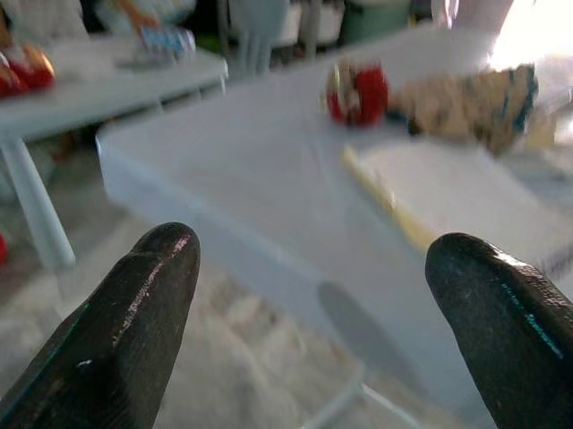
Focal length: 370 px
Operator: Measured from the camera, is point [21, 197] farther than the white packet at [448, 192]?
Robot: yep
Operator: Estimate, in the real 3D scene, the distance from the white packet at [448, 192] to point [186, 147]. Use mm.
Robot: approx 179 mm
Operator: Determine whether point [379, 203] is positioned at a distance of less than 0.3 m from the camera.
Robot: yep
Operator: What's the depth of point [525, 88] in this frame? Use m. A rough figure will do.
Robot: 0.28 m or so.
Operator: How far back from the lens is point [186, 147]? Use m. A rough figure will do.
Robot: I'd estimate 0.26 m.
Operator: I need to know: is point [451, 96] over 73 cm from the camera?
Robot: nope
